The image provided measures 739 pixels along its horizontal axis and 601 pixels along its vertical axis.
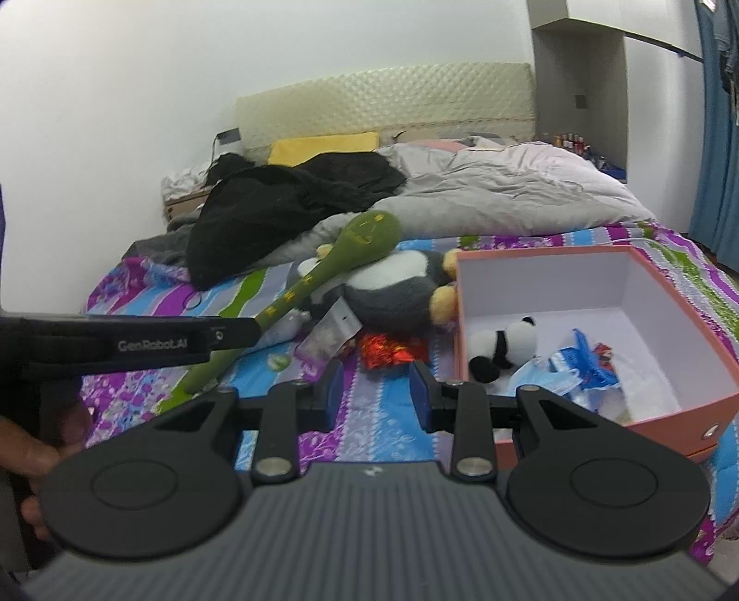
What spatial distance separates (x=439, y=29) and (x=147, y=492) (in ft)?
7.353

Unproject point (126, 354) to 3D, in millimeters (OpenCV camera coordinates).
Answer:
(-94, 26, 103)

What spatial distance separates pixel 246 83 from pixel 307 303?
1.961m

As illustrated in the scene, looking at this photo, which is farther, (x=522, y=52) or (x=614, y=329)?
(x=522, y=52)

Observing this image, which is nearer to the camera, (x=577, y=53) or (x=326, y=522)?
(x=326, y=522)

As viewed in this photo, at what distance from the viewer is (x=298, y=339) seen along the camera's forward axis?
0.561 m

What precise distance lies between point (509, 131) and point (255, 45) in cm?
168.7

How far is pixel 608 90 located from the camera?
1.411m

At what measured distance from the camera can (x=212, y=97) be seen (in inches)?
73.10

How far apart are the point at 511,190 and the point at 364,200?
44.3 centimetres

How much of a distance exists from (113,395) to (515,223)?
35.62 inches

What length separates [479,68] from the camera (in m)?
1.659

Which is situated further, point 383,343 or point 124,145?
point 124,145

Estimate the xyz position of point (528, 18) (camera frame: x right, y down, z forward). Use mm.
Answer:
(939, -1634, 1470)

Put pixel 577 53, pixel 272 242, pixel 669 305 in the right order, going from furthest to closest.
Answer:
1. pixel 577 53
2. pixel 272 242
3. pixel 669 305

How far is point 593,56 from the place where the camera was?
1413mm

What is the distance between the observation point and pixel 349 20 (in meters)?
1.608

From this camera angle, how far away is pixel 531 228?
73.2cm

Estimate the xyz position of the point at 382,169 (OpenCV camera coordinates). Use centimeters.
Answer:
(2.4, -37.3, 107.1)

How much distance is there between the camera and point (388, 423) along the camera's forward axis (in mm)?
385

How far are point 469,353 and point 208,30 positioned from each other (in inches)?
97.42

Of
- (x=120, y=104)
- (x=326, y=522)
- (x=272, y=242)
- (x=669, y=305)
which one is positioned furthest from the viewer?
(x=120, y=104)

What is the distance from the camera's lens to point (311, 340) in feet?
1.692
